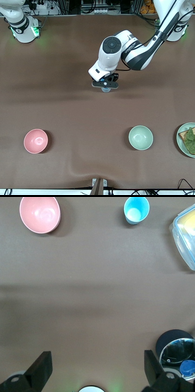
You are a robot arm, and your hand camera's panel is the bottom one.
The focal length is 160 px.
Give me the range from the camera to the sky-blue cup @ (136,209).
approx. 53.1 centimeters

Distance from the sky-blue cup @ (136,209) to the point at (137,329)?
approx. 44.5 centimeters

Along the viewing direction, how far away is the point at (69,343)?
approx. 67.0 centimeters

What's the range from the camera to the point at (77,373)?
approx. 69.7 centimeters

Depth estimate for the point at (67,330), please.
approx. 65.8 centimeters

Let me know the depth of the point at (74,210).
approx. 56.4 centimeters

